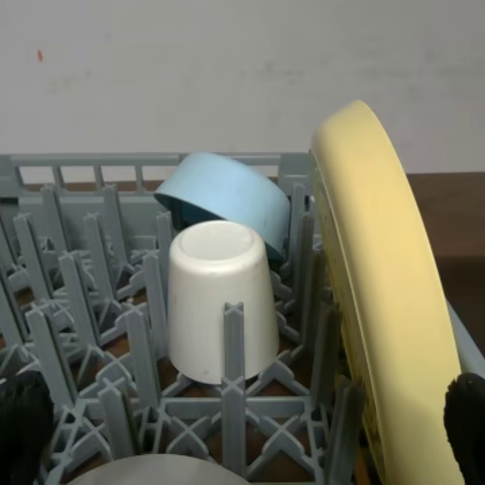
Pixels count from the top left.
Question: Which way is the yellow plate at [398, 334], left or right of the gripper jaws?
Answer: right

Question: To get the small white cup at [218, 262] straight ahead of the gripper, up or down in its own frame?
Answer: down

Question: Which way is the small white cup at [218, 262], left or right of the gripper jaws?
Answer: left

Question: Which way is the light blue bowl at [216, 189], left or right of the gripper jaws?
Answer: left

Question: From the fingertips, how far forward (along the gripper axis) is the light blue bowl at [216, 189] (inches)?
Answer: ~9.2 in

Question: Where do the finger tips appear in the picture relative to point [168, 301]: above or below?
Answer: below

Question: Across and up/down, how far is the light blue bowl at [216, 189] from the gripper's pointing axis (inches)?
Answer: left 0.8 in and down 1.3 in

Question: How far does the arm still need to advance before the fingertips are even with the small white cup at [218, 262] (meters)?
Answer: ~0.143 m

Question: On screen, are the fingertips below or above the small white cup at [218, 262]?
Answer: below

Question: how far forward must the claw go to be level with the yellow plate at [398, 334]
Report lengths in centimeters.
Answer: ~3.0 cm

